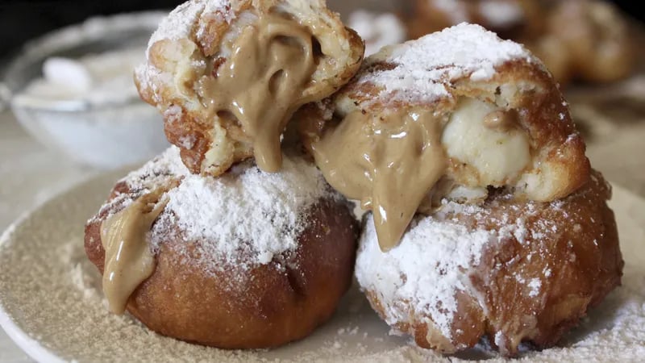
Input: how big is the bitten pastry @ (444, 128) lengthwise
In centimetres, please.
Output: about 7.5 centimetres
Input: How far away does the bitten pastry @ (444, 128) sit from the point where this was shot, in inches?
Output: about 12.4 inches
